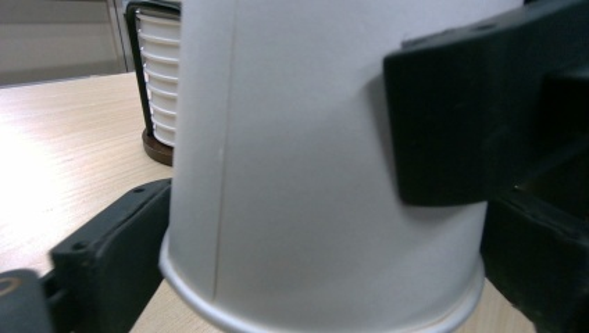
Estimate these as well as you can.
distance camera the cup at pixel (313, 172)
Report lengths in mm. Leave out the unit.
51

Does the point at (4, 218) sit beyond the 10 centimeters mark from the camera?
yes

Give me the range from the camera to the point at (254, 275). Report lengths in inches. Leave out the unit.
2.3

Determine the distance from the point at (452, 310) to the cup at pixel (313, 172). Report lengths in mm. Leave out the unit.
45

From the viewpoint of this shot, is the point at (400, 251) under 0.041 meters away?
no

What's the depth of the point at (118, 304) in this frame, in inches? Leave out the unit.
2.6

